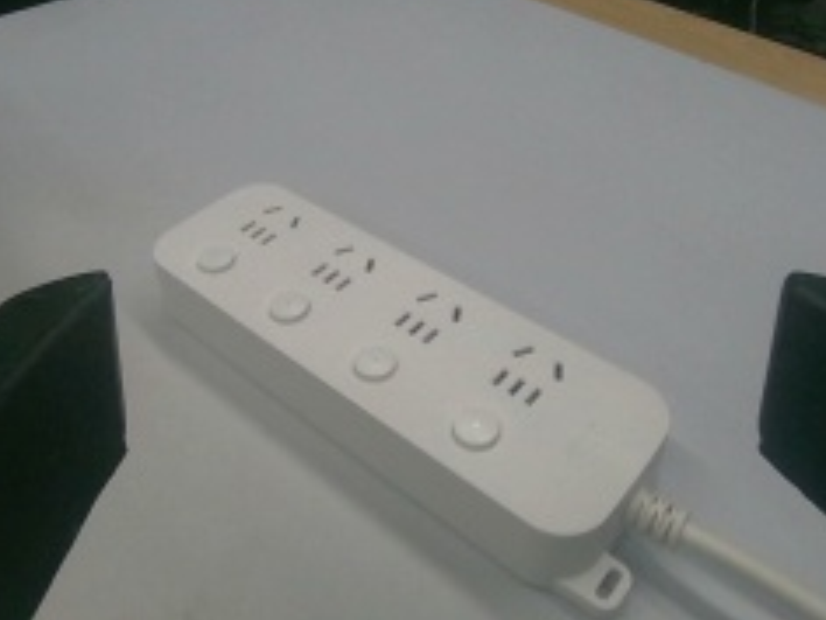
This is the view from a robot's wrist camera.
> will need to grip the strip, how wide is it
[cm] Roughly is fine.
7
